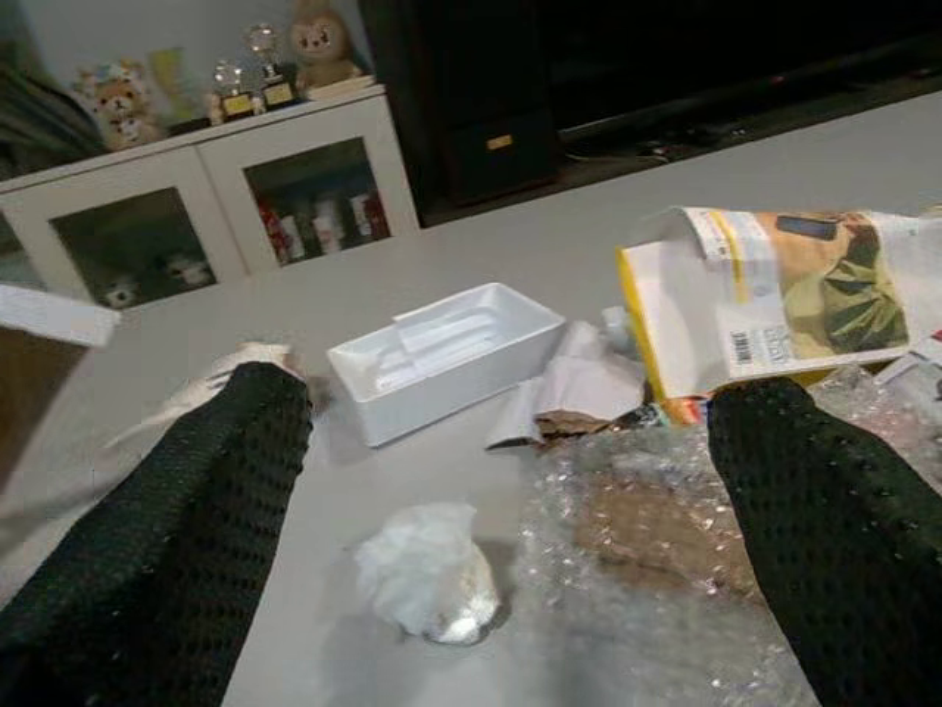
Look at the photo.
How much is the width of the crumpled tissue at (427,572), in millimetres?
around 50 mm
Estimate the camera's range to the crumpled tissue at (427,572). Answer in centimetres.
around 21.9 cm
